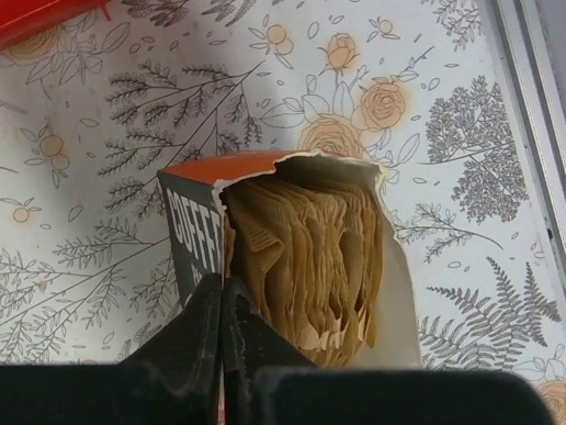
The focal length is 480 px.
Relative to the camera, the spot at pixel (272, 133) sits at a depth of 27.4 centimetres.
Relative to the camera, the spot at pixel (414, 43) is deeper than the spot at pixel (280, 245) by 13.2 centimetres.
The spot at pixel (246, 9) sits 26.3 centimetres from the camera.
